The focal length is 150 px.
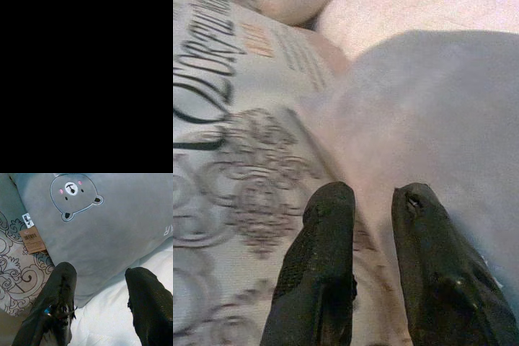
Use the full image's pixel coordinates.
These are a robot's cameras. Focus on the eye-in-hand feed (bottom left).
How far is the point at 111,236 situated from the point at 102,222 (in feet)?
0.10

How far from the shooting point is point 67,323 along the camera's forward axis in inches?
2.67

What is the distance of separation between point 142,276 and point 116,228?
187 mm

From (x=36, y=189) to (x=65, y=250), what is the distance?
0.12 metres

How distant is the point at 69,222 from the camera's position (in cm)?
24.6

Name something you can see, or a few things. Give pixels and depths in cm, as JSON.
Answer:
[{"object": "brown tag", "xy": [33, 239], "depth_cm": 29.6}]

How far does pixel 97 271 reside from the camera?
11.22 inches

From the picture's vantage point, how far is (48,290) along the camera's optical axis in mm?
69

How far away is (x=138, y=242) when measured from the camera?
0.29 m

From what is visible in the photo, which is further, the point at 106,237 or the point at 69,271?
the point at 106,237

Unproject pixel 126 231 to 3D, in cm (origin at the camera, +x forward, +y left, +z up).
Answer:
(26.6, -7.3, 5.0)

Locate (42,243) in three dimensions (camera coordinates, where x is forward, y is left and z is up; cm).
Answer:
(29.5, 8.7, 3.2)

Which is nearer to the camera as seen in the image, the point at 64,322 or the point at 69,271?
the point at 64,322

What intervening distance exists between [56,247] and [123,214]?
132 mm

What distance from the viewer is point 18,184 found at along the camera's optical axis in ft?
0.92

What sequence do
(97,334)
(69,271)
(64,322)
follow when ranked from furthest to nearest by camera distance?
(97,334) > (69,271) > (64,322)

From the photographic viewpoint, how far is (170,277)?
284mm

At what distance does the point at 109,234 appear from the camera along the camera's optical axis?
0.26m
